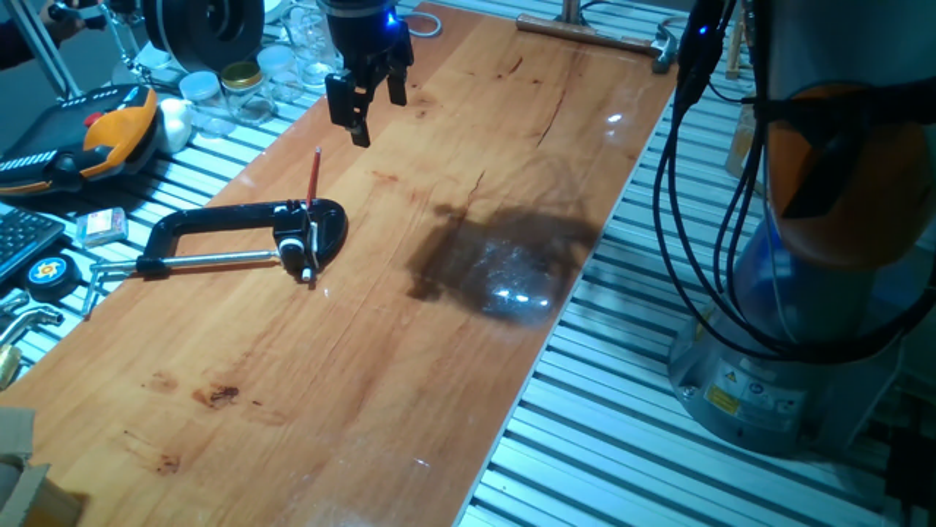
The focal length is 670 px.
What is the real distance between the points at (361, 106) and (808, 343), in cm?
53.2
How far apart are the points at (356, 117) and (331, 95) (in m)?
0.04
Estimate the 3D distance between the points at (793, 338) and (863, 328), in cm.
6.7
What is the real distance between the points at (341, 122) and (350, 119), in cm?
1.4
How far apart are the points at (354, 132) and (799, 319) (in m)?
0.52
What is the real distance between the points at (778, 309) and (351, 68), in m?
0.52
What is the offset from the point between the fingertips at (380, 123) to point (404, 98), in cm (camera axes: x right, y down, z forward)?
2.8, -3.4, 1.3
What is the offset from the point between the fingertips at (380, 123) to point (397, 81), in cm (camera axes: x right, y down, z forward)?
2.0, -5.2, -0.2
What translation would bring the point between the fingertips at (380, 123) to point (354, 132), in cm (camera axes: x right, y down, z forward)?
-2.4, 2.1, -5.2
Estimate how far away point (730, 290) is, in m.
0.70
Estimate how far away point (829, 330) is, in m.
0.65
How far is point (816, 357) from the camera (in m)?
0.67
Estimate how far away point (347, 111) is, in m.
0.74
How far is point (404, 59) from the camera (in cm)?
83.7
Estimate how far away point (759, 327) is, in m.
0.68
